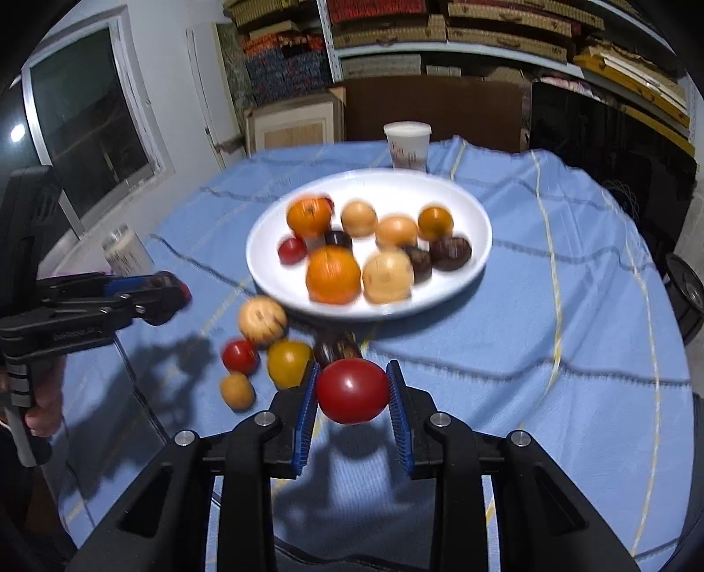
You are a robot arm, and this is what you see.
How far away does the white oval plate located at (475, 220) sit from the point where this was shot?
Options: 50.8 cm | 26.0 cm | 99.4 cm
26.0 cm
Next: depth of the spot at pixel (196, 311) minus depth of the spot at pixel (246, 372).
Options: 4.5 cm | 19.7 cm | 12.0 cm | 7.3 cm
7.3 cm
How much distance separates the camera from the red tomato located at (352, 390)?
Options: 10.1 cm | 5.0 cm
10.1 cm
The spot at pixel (518, 360) — depth?
Options: 10.3 cm | 18.0 cm
18.0 cm
Does the spot at pixel (435, 136) sit beyond the 200 cm mark from the camera?
Options: No | Yes
No
Could you estimate how far the spot at pixel (330, 485) is from the camera?
Options: 14.5 cm | 30.1 cm | 7.0 cm
14.5 cm
Is the spot at pixel (171, 102) nearer the camera than the spot at pixel (478, 206) is?
Options: No | Yes
No
